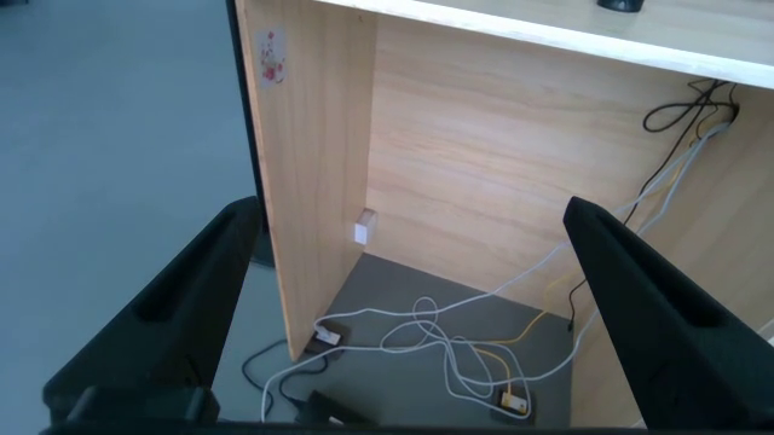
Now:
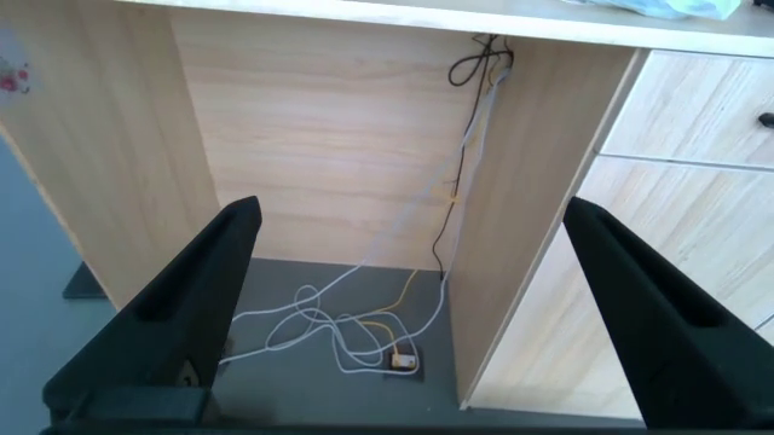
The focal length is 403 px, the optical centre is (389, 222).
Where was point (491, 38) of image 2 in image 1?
[714, 85]
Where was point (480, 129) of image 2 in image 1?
[665, 182]
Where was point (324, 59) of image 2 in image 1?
[514, 84]
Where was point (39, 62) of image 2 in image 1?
[291, 57]
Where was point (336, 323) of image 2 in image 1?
[451, 343]
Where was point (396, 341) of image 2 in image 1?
[511, 380]
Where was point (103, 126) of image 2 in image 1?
[312, 117]
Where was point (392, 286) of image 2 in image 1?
[514, 322]
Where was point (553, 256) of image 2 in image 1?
out of view
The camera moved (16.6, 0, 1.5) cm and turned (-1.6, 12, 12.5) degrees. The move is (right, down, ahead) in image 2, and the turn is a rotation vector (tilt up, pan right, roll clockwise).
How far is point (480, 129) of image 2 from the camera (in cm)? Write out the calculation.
Match in image 1: (665, 182)
Lens distortion: small
With the camera's turn undone = (665, 182) rotated by (1.6, -12, -12.5) degrees = (542, 131)
Parallax in x = 542 − 480 = 62 px
Pixels from centre = 542 − 389 = 153 px
Depth = (focal length × move right − pixels from centre × move ahead) ÷ parallax = (403 × 16.6 − 153 × 1.5) ÷ 62 = (6689.8 − 229.5) ÷ 62 = 6460.3 ÷ 62 = 104.2 cm
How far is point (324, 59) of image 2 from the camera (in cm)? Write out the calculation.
Match in image 1: (514, 84)
Lens distortion: small
With the camera's turn undone = (514, 84) rotated by (1.6, -12, -12.5) degrees = (395, 62)
Parallax in x = 395 − 324 = 71 px
Pixels from centre = 395 − 389 = 6 px
Depth = (focal length × move right − pixels from centre × move ahead) ÷ parallax = (403 × 16.6 − 6 × 1.5) ÷ 71 = (6689.8 − 9) ÷ 71 = 6680.8 ÷ 71 = 94.1 cm
